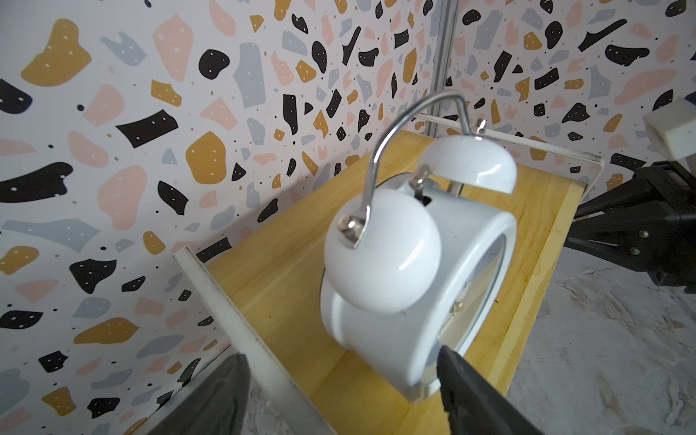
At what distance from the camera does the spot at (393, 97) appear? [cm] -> The depth is 56.5 centimeters.
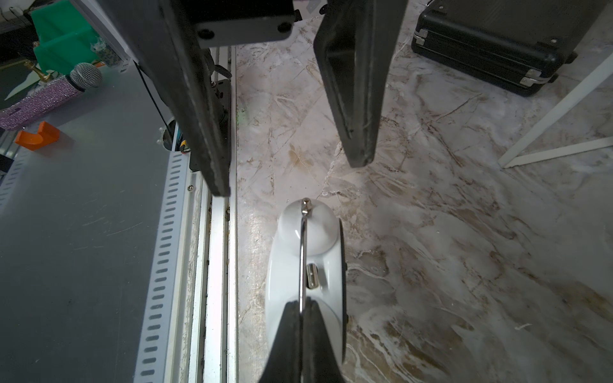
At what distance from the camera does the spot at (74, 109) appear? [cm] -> The depth is 50.5 centimeters.
